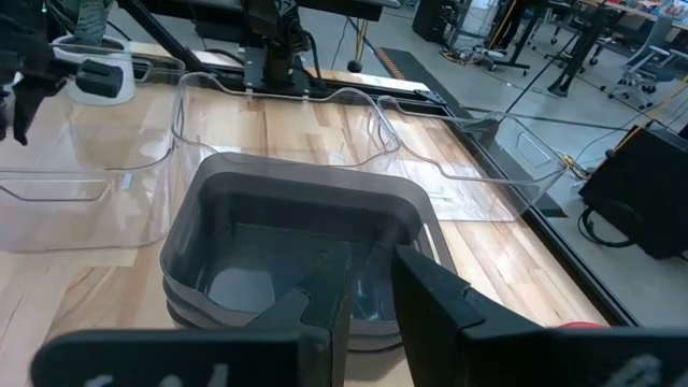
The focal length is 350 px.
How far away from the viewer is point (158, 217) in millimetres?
392

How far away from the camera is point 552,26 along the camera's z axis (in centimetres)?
493.9

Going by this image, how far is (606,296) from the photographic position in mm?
436

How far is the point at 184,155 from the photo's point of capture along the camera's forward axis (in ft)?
1.60

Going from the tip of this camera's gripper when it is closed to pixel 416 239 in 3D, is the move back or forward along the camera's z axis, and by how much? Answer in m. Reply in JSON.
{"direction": "forward", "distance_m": 0.214}

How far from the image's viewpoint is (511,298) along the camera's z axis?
419 millimetres

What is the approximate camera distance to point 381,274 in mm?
371

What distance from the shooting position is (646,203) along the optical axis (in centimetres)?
201.4

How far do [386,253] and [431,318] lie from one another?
0.966 ft

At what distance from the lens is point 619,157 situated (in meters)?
2.13

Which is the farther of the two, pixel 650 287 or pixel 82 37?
pixel 650 287

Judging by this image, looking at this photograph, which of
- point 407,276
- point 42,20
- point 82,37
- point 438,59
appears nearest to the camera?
point 407,276

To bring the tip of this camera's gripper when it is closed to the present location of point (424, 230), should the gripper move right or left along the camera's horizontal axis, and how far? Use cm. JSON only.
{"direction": "right", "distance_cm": 6.3}

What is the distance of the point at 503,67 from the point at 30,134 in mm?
5164

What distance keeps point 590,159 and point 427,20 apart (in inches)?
111.12

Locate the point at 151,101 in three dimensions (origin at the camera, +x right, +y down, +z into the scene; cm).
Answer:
(-31.7, -15.7, 57.3)

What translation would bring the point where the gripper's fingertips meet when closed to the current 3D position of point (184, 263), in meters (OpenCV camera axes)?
(-0.124, 0.030, 0.140)

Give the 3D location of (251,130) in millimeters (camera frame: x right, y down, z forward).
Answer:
(-151, -108, 576)

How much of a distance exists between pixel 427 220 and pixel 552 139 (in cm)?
346.1

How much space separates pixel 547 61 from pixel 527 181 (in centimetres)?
549.1

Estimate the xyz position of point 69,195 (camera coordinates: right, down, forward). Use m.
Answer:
(-0.306, -0.001, 0.387)

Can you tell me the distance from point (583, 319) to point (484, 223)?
171 millimetres

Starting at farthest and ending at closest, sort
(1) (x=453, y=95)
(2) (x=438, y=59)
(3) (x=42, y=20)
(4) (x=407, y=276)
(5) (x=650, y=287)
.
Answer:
1. (2) (x=438, y=59)
2. (1) (x=453, y=95)
3. (5) (x=650, y=287)
4. (3) (x=42, y=20)
5. (4) (x=407, y=276)

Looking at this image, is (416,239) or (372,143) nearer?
(416,239)

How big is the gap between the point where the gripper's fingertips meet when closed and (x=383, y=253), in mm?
265

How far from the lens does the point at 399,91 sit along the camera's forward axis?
0.82 metres
